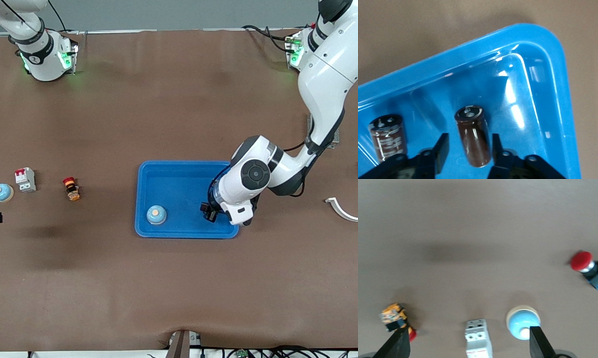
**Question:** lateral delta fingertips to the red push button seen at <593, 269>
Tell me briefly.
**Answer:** Best guess: 195 mm right.

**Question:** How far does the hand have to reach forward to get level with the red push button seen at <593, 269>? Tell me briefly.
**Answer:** Roughly 174 mm ahead of the tips.

